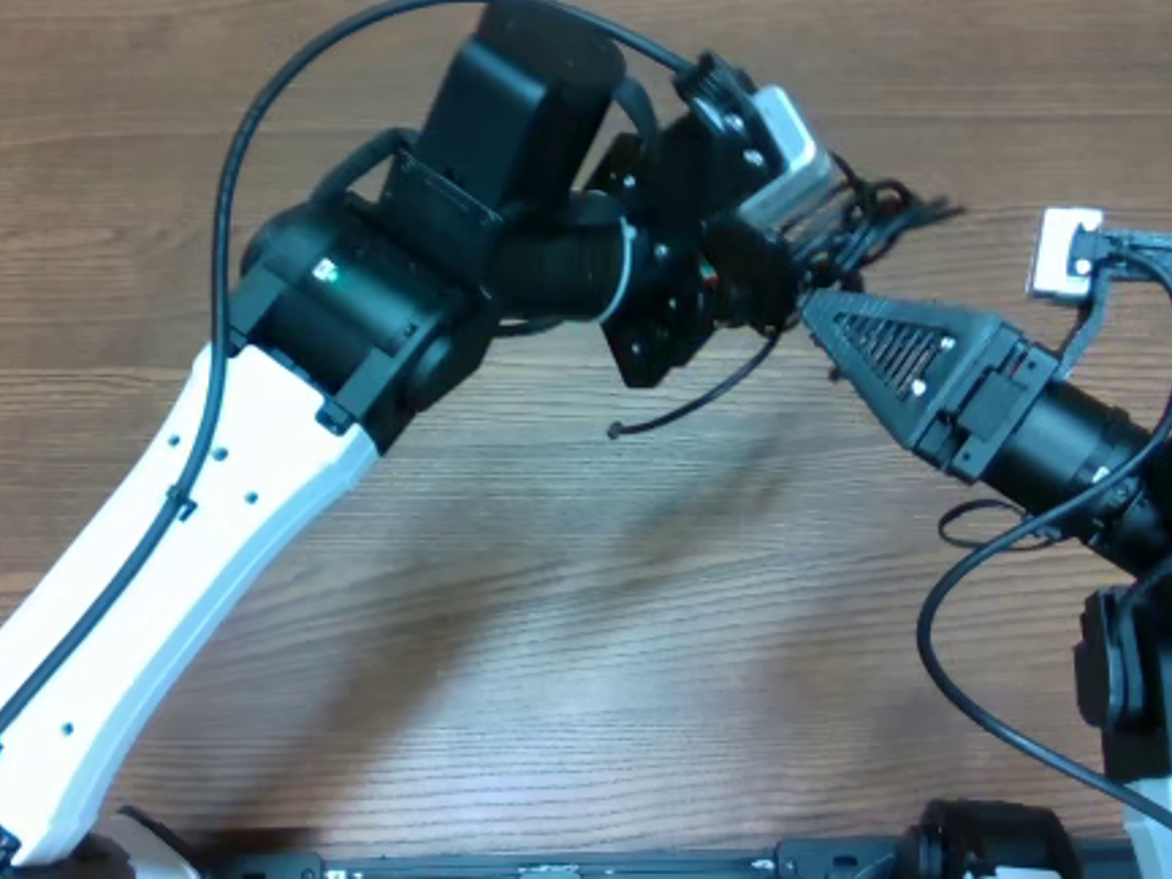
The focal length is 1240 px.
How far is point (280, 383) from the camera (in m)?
0.420
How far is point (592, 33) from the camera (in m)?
0.463
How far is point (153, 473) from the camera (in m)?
0.416
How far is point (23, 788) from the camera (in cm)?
38.9
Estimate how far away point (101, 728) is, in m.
0.399
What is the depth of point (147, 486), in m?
0.415
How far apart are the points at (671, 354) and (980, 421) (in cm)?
15.1
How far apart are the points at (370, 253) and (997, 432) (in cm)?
27.3
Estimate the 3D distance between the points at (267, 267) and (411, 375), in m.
0.063
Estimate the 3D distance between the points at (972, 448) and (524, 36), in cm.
25.4
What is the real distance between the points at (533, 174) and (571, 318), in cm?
8.7
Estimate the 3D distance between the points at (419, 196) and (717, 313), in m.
0.135
